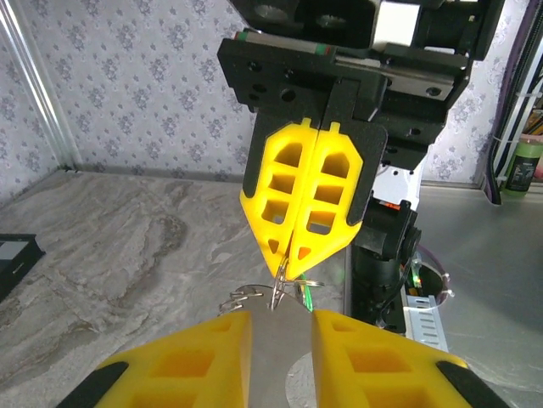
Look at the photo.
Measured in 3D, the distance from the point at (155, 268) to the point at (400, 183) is 0.395 m.
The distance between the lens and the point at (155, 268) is 0.542 m.
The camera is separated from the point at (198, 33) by 0.668 m.
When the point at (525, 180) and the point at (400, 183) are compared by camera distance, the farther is the point at (525, 180).
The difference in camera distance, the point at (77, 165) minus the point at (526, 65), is 0.344 m.
